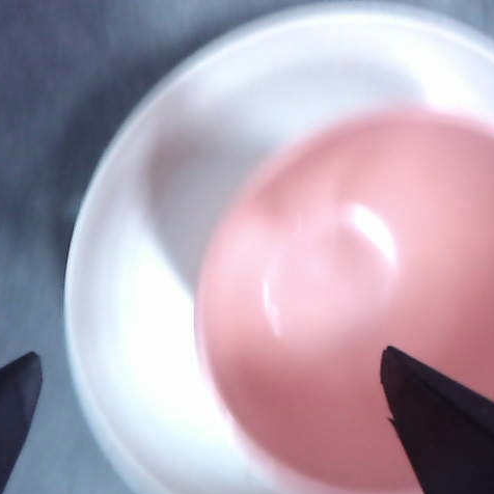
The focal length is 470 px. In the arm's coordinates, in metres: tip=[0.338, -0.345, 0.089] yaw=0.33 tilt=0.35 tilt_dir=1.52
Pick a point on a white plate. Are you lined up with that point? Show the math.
White plate: at (290, 73)
Going straight down, the gripper lands at: (208, 346)
Offset right in the picture ≈ 0.030 m
Offset up in the picture ≈ 0.089 m
Picture right, in the arm's axes = (cos(yaw), sin(yaw)) = (cos(0.33), sin(0.33)) = (0.946, 0.324)
Picture up, in the arm's axes = (-sin(yaw), cos(yaw)) = (-0.324, 0.946)
Move = offset right × picture right + offset up × picture up = 0.030 × (0.946, 0.324) + 0.089 × (-0.324, 0.946) = (0.000, 0.094) m
Goal = tip + move = (0.338, -0.345) + (0.000, 0.094) = (0.338, -0.251) m
Distance to move = √(0.000² + 0.094²) = 0.094 m
Lined up (within 0.02 m)? 0.094 ≥ 0.02, so no
